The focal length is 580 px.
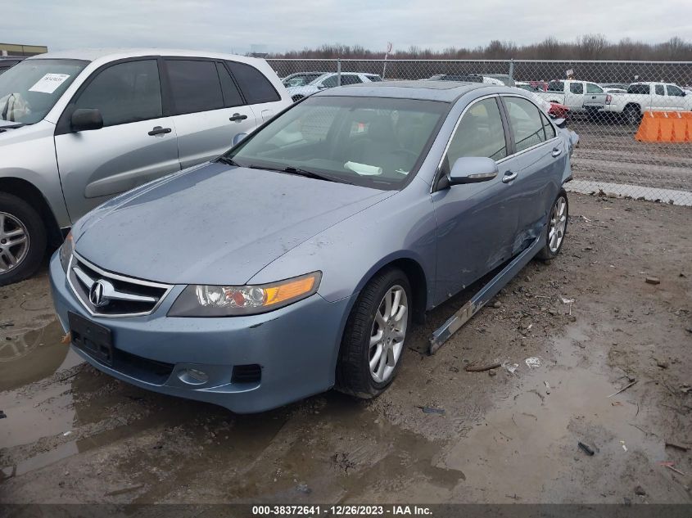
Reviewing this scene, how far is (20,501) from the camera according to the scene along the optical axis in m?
2.44

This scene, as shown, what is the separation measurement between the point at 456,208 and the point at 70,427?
8.15 ft

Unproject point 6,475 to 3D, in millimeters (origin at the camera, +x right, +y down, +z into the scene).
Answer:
(-1501, 960, 2588)

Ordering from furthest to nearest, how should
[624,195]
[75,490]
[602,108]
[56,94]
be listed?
1. [602,108]
2. [624,195]
3. [56,94]
4. [75,490]

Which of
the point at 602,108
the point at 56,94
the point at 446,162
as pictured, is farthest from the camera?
the point at 602,108

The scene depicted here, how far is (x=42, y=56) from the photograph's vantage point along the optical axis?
18.6 feet

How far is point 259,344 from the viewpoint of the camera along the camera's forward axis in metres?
2.56

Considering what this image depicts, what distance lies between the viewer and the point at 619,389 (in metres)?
3.49

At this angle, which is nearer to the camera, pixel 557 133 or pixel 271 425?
pixel 271 425

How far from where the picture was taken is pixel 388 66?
18.7 m

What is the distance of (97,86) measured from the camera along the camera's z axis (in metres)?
5.11

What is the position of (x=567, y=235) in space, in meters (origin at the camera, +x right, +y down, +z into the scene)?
(2.51, -0.27, 6.64)

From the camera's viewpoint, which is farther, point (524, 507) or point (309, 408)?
point (309, 408)

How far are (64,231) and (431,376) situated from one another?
328 cm

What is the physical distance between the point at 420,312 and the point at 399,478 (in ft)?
3.78

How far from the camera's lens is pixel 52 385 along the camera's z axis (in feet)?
10.9

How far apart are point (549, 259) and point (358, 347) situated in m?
3.30

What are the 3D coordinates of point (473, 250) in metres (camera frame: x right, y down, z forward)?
(0.86, -0.06, 3.95)

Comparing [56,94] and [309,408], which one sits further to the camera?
[56,94]

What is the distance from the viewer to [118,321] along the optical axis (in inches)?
106

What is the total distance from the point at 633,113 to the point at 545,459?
2154cm

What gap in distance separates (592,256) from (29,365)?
16.5 feet

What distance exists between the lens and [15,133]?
4578mm
